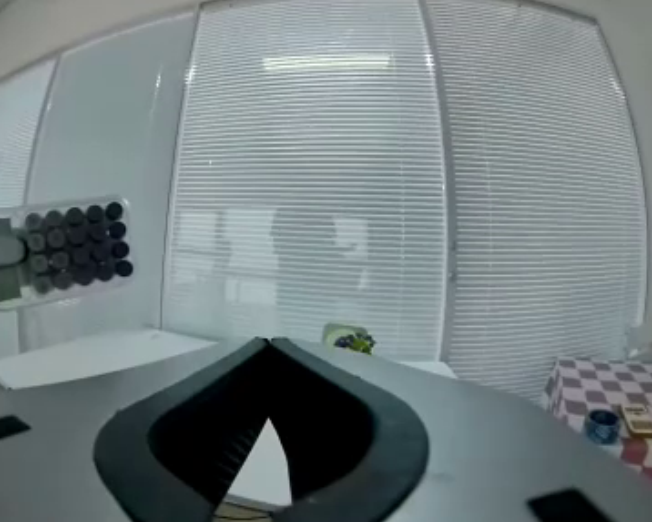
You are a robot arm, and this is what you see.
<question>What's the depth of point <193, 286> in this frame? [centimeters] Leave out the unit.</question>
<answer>95.6</answer>
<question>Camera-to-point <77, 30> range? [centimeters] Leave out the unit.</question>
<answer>80.0</answer>
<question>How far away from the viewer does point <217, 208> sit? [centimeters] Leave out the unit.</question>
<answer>92.2</answer>
